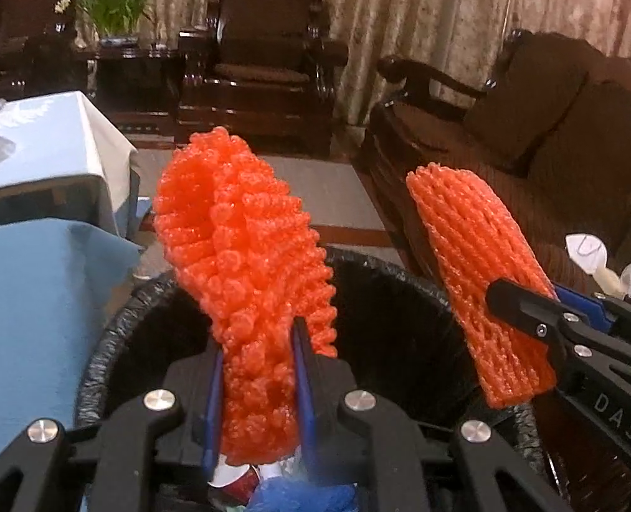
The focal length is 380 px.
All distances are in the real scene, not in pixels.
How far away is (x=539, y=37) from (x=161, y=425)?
202.6 centimetres

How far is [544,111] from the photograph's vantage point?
129.5 centimetres

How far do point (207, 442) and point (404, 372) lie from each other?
336 mm

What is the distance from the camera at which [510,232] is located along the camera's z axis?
170mm

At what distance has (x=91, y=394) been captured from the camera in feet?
0.659

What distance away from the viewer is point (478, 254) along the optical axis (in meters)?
0.174

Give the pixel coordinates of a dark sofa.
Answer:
(600,152)

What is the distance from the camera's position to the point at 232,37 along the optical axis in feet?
6.619

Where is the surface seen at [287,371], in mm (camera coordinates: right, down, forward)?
(-7, 32, 104)

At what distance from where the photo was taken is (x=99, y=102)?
1.900m

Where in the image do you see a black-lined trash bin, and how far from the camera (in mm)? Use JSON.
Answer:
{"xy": [114, 346], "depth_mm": 235}

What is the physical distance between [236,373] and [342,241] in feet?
4.233

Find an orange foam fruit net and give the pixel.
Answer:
(238, 239)

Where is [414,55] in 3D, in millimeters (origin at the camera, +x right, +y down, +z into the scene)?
(766, -1430, 2453)

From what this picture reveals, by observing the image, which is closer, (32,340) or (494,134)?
(32,340)

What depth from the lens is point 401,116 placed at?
4.969 ft

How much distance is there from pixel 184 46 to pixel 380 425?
77.80 inches

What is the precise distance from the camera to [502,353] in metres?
0.163

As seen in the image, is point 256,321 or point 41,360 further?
point 41,360

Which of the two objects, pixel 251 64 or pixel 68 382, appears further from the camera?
pixel 251 64
